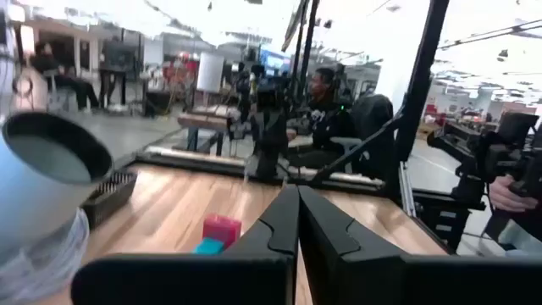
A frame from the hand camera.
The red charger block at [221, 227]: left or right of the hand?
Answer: left
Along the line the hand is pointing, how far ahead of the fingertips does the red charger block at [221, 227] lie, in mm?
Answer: 276
